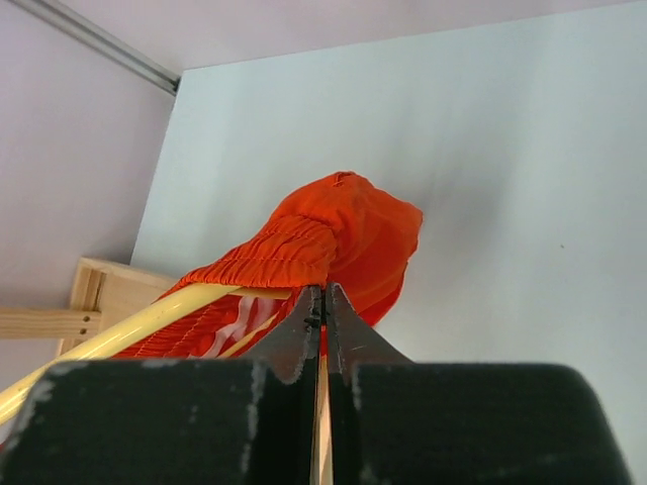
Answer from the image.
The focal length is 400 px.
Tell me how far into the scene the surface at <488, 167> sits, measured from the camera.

About 39.3 centimeters.

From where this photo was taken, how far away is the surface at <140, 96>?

About 76.2 centimeters.

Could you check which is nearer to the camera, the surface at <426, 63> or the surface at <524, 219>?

The surface at <524, 219>.

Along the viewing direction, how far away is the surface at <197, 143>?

About 67.0 centimeters.

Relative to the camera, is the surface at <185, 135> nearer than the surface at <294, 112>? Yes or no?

No.

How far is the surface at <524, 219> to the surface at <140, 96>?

About 72.7 centimeters.

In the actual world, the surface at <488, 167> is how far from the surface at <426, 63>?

About 15.4 centimeters.

